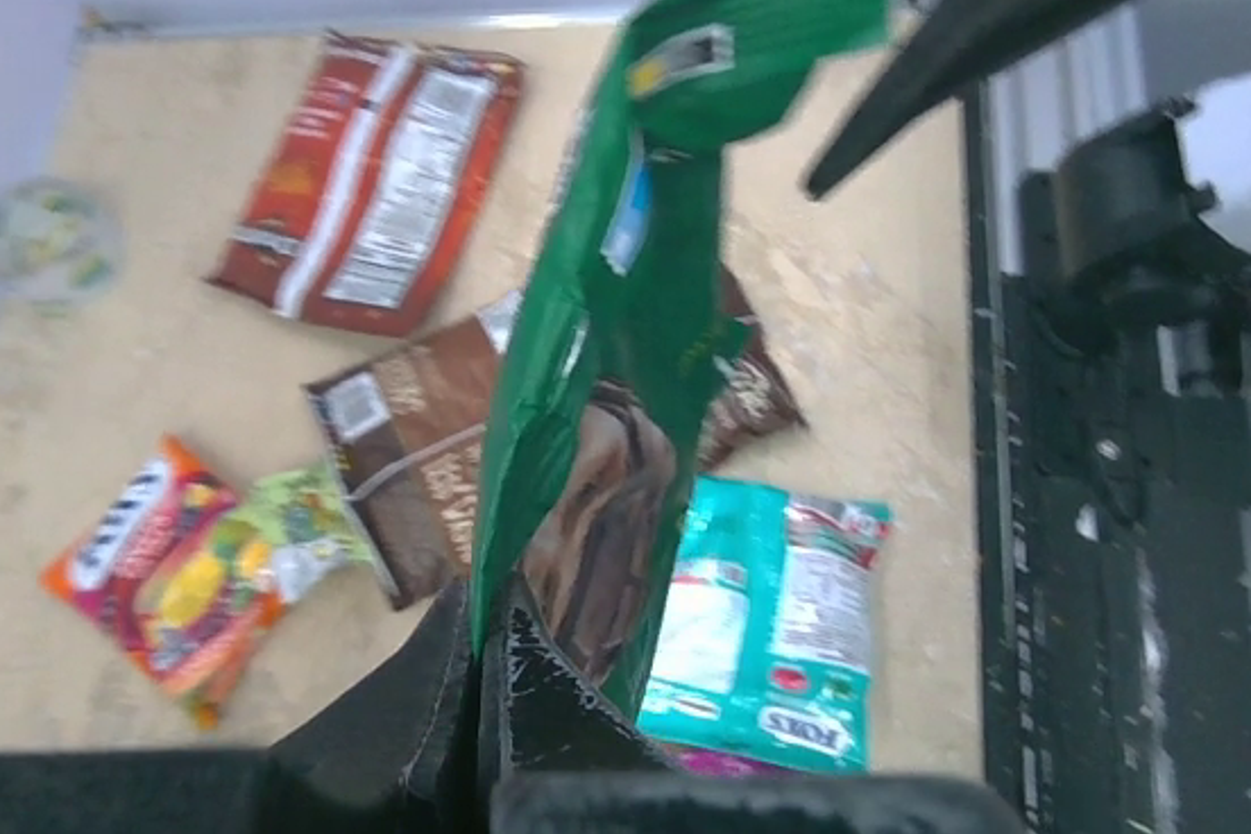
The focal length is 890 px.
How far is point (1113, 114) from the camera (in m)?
0.560
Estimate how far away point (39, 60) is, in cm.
72.7
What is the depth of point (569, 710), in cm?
8.8
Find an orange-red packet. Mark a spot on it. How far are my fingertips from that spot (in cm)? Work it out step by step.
Where the fingertips would meet: at (488, 591), depth ≈ 14.8 cm
Orange-red packet: at (171, 572), depth ≈ 53.7 cm
Forward = object depth - fingertip depth = 53.7 - 14.8 = 38.9 cm
Right of the fingertips ≈ -21.6 cm
Down from the fingertips ≈ 5.4 cm
Total distance = √(forward² + right² + down²) = √(38.9² + (-21.6)² + 5.4²) = 44.8 cm
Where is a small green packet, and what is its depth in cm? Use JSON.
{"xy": [764, 649], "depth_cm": 45.7}
